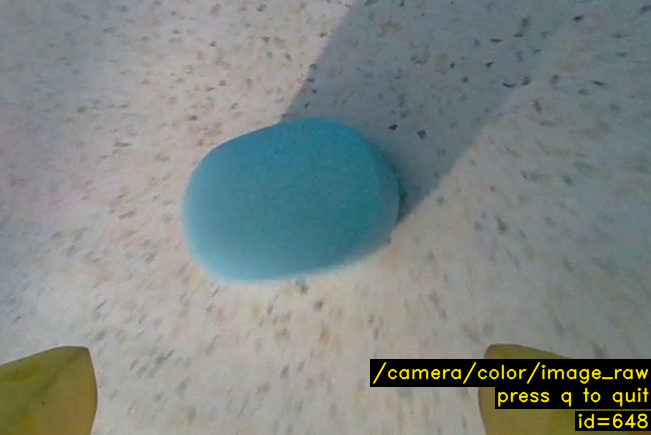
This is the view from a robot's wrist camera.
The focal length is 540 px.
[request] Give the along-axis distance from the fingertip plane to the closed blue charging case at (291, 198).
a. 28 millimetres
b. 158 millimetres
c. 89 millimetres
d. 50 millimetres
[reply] d.
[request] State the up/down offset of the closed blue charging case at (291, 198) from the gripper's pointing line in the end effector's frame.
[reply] 8 millimetres up
